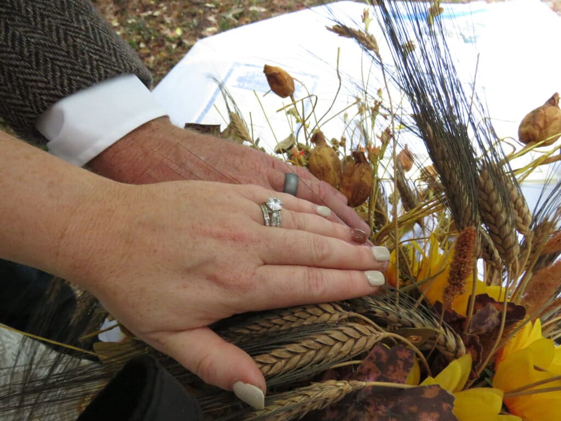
Prompt: From where the camera stands, is the wheat stalk seen at <319, 349> or the brown dried pod seen at <357, 180> closer?
Response: wheat stalk

Prompt: What depth does the camera see the white dress shirt cuff seen at <97, 117> at, in m? Digits only.
Response: 0.348

Prompt: Range to the surface at <211, 210>, in m? Digits only.
Response: 0.258

Prompt: Estimate the distance between the camera and the surface at <481, 333>. Report lengths in m. Digits only.
Response: 0.235

Prompt: Which one is more in the foreground, the surface at <15, 70> or the surface at <159, 297>?
Response: surface at <159, 297>

